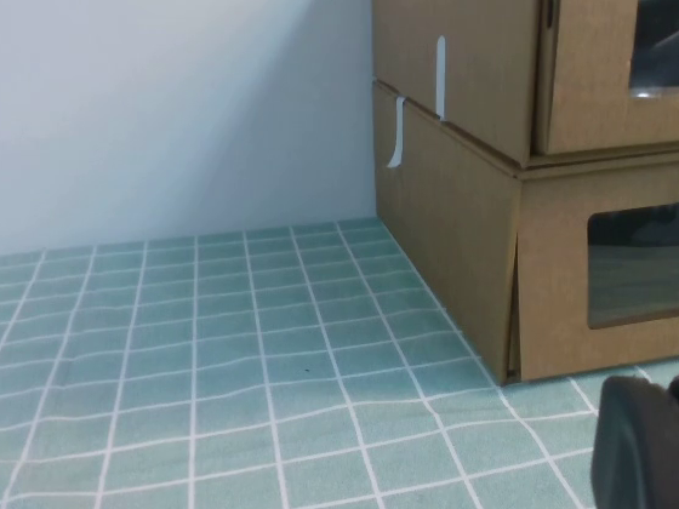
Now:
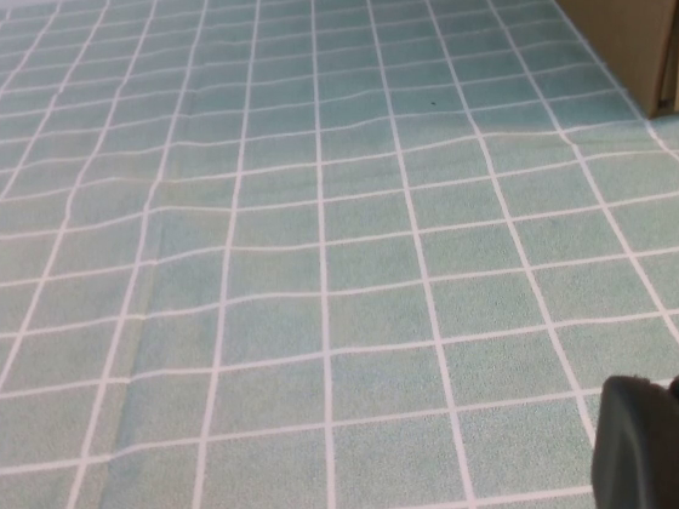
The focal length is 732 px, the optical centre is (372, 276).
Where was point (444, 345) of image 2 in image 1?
out of view
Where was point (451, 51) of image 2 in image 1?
[325, 317]
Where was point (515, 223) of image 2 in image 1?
[384, 499]
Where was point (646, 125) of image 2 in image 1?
[499, 392]
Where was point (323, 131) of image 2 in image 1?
[198, 401]
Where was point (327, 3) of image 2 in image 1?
[210, 268]
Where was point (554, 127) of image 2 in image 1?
[418, 395]
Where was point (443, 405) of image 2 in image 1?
out of view
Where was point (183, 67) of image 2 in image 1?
[61, 334]
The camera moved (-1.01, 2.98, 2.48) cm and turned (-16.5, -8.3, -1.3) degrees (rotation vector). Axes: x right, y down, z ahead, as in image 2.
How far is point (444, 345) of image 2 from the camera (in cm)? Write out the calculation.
Same point in image 1: out of view, so can't triangulate
Depth by eye ≈ 30.5 cm
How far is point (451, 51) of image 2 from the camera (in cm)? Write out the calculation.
Same point in image 1: (325, 317)
Lens distortion: small
With the camera's turn undone = (325, 317) rotated by (16.5, 8.3, 1.3) degrees = (434, 103)
Parallax in y = 103 - 51 = 52 px
Pixels from centre = 103 - 276 = -173 px
Depth = (focal length × move down - pixels from centre × move ahead) / parallax = (732 × 2.98 - (-173) × 2.48) / 52 = (2181.36 - (-429.04)) / 52 = 2610.4 / 52 = 50.2 cm
